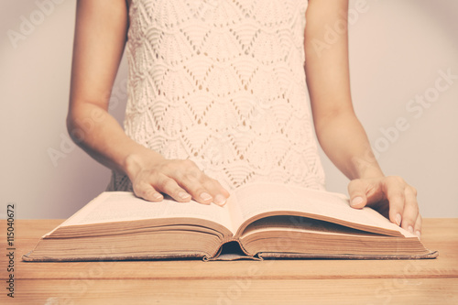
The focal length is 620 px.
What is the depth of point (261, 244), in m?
0.635
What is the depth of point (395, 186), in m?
0.767
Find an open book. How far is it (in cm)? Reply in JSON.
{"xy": [228, 227], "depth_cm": 65.4}
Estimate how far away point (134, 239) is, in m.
0.632
